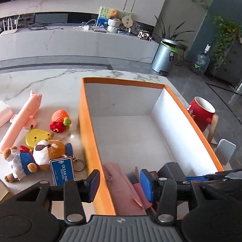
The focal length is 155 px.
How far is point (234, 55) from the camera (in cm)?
193.5
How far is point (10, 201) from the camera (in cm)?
6.0
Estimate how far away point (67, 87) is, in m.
0.454
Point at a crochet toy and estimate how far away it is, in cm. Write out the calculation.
Position in the image: (60, 121)
Endpoints: (58, 133), (63, 109)
Apparent size = √((63 − 58)² + (133 − 109)²) = 25 px
Real size ≈ 5.3 cm
Depth = focal length × real size ÷ apparent size = 155 × 5.3 ÷ 25 = 32.9 cm
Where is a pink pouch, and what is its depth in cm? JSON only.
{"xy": [120, 184], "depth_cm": 20.7}
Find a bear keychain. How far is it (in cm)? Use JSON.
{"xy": [42, 157], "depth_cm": 23.0}
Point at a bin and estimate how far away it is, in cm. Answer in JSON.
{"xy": [164, 56], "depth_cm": 158.2}
